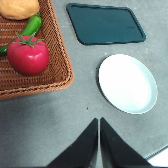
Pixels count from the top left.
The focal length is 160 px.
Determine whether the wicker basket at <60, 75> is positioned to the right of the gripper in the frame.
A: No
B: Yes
A
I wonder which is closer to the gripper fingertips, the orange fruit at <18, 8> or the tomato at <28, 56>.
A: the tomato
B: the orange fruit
A
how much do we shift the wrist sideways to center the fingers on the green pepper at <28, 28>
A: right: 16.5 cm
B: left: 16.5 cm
B
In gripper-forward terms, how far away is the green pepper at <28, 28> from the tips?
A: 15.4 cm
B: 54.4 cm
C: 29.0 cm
C
